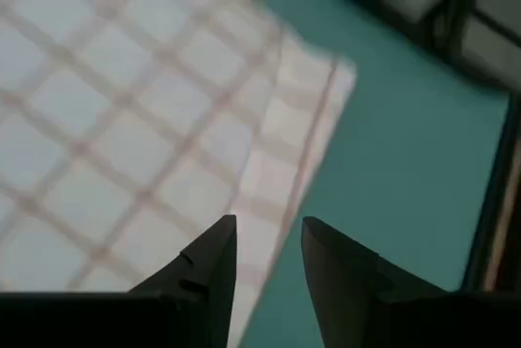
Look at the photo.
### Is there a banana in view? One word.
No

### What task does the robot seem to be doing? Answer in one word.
Folding

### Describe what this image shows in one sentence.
A blurry close-up of a white cloth with a brownish check pattern on a teal-green surface, with two dark gripper fingers at the bottom edge.

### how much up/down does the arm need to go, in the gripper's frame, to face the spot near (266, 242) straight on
Down by 9.8 cm

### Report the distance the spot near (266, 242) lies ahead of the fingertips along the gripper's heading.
Approximately 14.6 cm

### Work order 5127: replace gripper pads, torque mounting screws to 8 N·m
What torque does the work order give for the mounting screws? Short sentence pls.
The mounting screws should be torqued to 8 N·m.

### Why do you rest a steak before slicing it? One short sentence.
Resting helps the meat hold on to its juices when it's cut.

